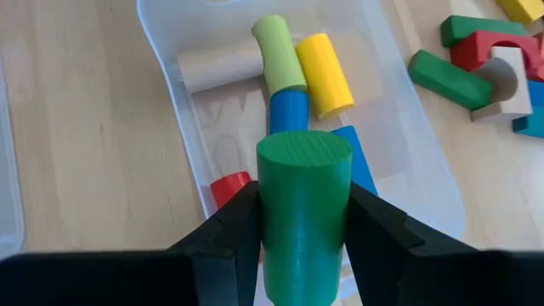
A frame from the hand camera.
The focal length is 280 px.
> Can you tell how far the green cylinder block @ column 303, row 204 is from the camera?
Close to 79 millimeters.
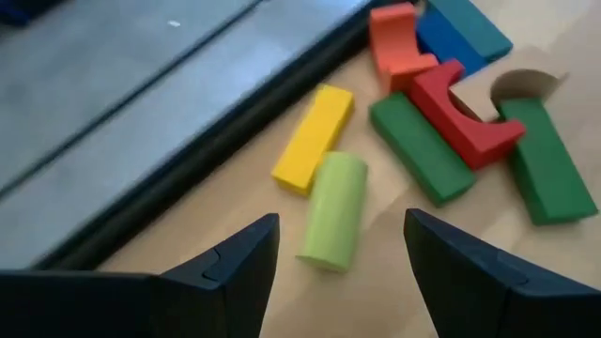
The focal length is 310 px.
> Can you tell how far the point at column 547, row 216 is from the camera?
Close to 154 millimeters.
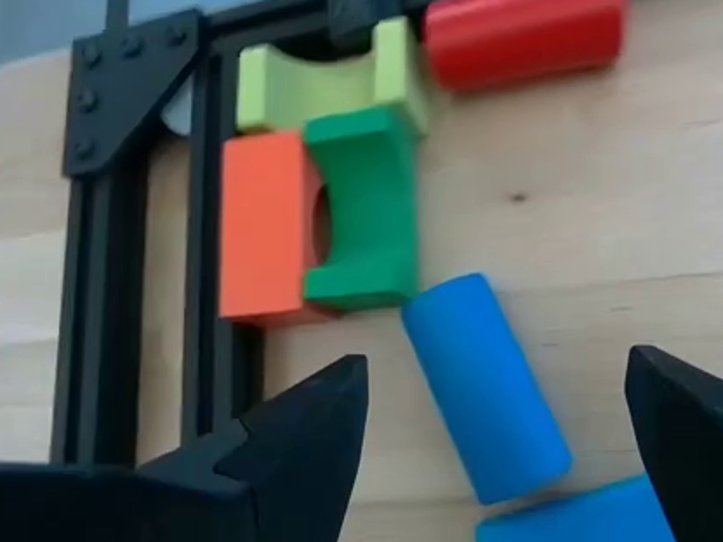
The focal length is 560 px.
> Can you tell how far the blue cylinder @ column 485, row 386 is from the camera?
Close to 158 millimeters.
